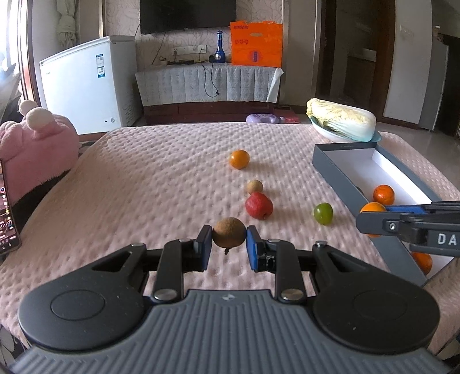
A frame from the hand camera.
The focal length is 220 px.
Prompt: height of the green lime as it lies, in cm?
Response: 2.3

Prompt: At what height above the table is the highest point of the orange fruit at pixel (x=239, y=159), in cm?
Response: 2.5

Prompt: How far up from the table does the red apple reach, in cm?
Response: 2.7

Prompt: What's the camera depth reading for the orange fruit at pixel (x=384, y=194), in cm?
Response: 26.6

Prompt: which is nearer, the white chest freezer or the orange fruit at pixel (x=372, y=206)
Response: orange fruit

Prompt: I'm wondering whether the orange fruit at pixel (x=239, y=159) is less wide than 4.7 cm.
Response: yep

